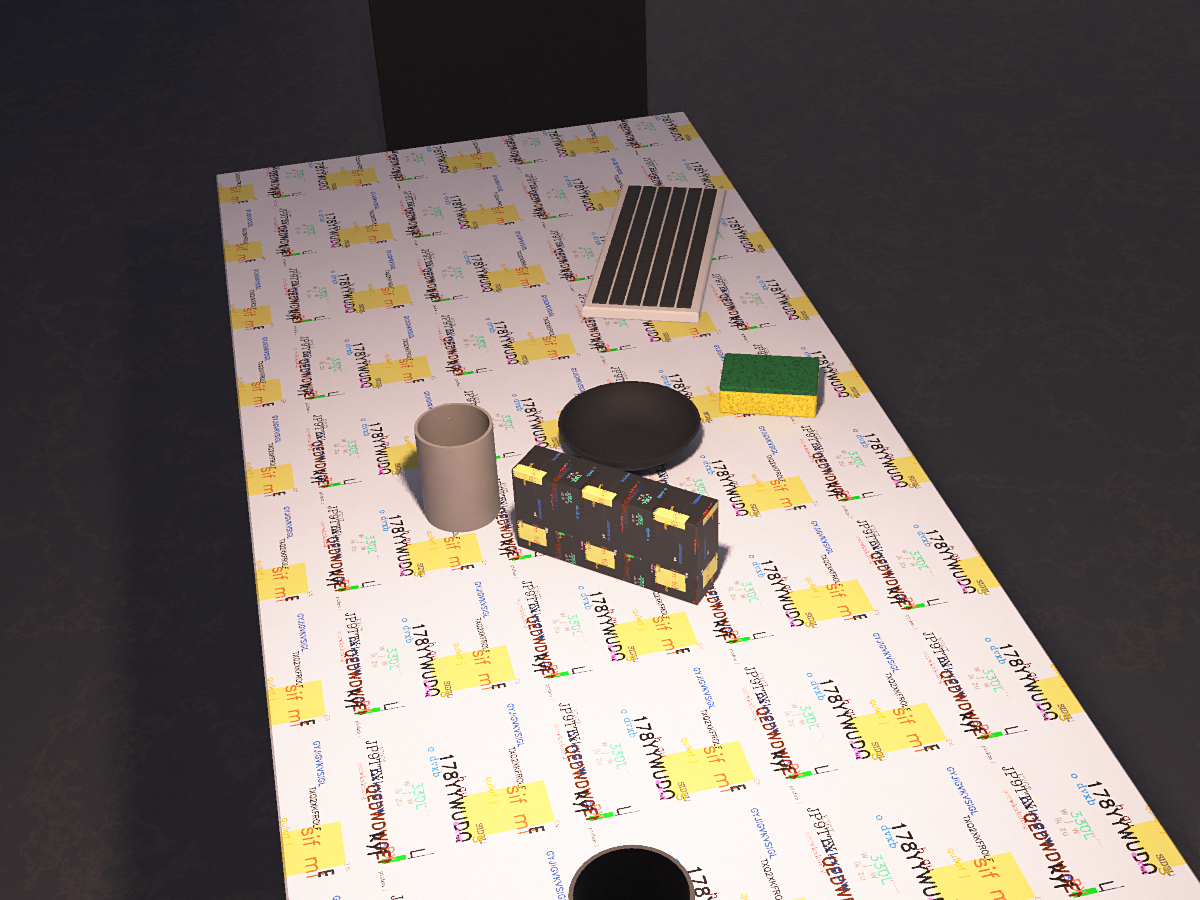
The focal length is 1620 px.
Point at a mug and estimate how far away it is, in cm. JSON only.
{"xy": [457, 470], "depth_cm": 147.2}
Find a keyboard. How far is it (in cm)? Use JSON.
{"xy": [656, 254], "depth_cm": 189.3}
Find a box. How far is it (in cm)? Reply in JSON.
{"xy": [617, 523], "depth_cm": 141.3}
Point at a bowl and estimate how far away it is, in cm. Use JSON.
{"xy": [629, 424], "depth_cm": 163.8}
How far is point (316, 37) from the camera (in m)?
4.47
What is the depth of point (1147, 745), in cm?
225.7
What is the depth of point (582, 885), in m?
1.06
